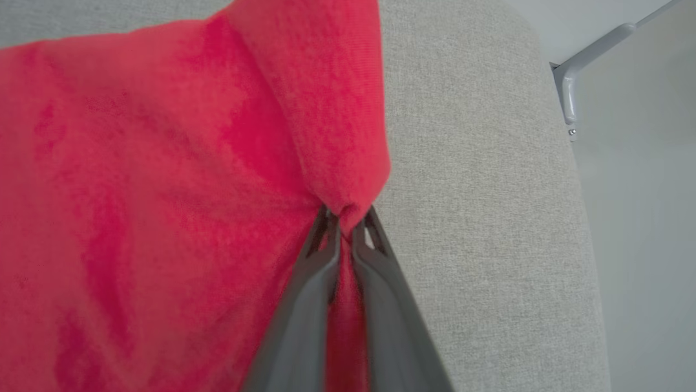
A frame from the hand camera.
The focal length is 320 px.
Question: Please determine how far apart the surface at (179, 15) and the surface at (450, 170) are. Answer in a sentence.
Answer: In the real scene, the surface at (179, 15) and the surface at (450, 170) are separated by 20.5 cm, point to point.

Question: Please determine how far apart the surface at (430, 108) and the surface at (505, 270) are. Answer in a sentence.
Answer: In the real scene, the surface at (430, 108) and the surface at (505, 270) are separated by 12.9 cm, point to point.

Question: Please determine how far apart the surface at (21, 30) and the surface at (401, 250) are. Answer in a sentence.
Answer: In the real scene, the surface at (21, 30) and the surface at (401, 250) are separated by 24.4 cm, point to point.

